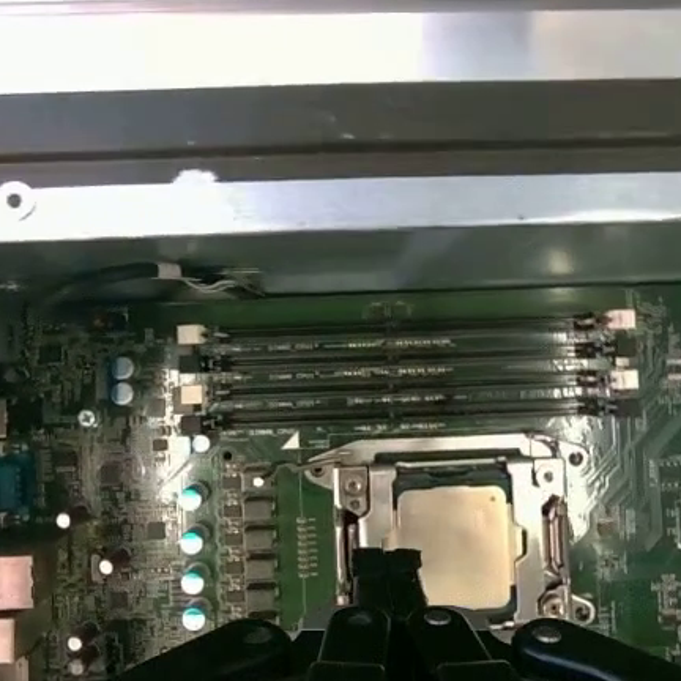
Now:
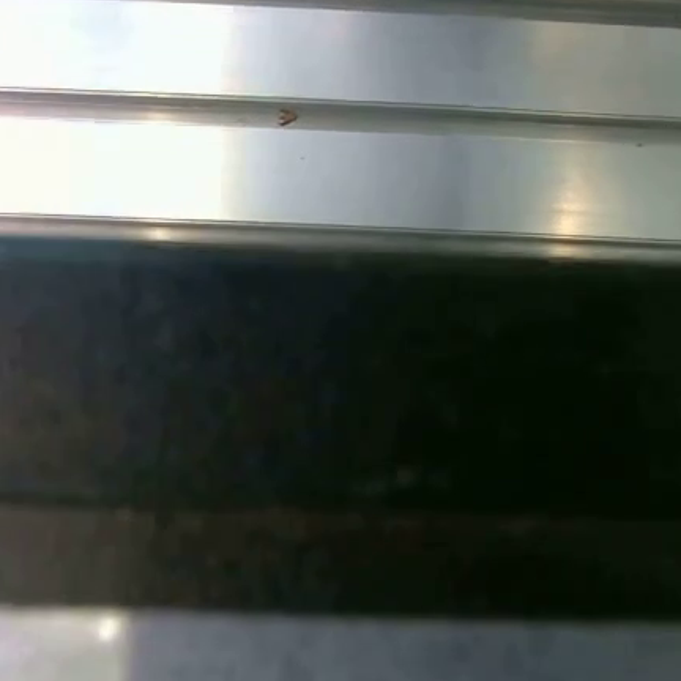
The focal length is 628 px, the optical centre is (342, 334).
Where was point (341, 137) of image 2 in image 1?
hidden
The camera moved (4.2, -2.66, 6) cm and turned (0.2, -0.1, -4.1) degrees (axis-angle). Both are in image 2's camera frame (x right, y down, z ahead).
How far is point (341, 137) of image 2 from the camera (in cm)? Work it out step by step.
Match in image 1: hidden, so can't triangulate
Depth by eye ≈ 19.9 cm
